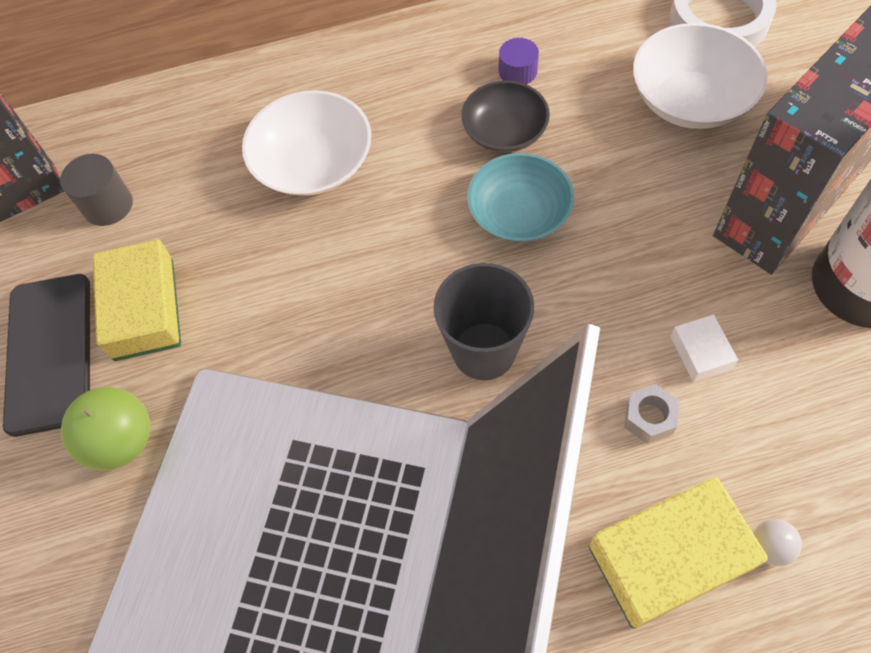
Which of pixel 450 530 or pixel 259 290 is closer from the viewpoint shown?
pixel 450 530

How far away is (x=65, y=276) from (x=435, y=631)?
0.47m

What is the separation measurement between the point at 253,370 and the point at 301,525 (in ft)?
0.49

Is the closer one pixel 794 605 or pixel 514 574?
pixel 514 574

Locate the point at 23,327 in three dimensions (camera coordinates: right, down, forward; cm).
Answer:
(-36.8, 0.1, 73.9)

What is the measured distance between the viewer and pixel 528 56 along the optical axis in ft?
2.71

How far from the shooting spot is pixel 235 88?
86.4 centimetres

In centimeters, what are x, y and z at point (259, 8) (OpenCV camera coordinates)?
(-24.5, -44.3, 115.5)

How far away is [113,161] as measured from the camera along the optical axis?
2.720 ft

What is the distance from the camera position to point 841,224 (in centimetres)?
67.1

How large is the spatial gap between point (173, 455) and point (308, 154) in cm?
32.0

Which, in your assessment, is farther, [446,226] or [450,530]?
[446,226]

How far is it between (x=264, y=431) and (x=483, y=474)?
0.660ft

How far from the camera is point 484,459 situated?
587mm

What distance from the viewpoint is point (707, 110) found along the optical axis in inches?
31.91

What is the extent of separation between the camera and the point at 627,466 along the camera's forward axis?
66.0cm

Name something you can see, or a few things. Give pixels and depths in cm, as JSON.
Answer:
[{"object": "phone", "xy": [46, 353], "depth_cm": 72.6}, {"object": "bowl", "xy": [520, 197], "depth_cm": 77.7}]

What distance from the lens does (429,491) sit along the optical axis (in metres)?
0.65
